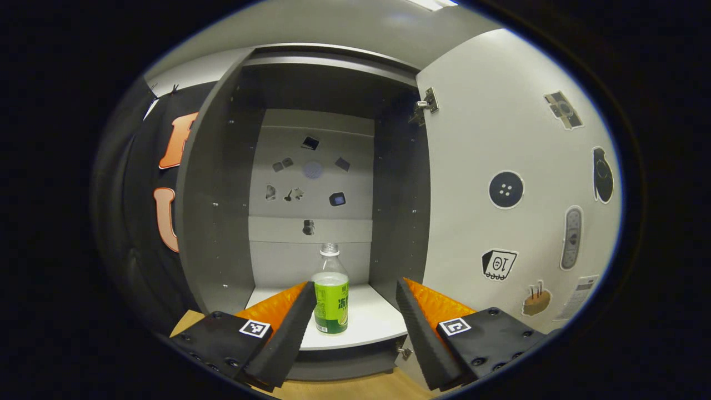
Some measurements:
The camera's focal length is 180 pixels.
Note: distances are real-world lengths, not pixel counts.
The Euclidean distance from pixel (354, 330) to pixel (444, 159) measures 390 millimeters.
The camera sees pixel (323, 241) at a depth of 471 millimeters.
Pixel (258, 112) lies at roughly 376 millimeters from the camera.
Between pixel (451, 128) and pixel (354, 330), the object deeper in the scene is pixel (354, 330).
Between pixel (425, 251) and pixel (265, 249), the lens is nearest to pixel (425, 251).
Pixel (444, 159) has a depth from the camera of 244 millimeters.
The actual distance between pixel (265, 249) and pixel (425, 251) is close to 399 millimeters.
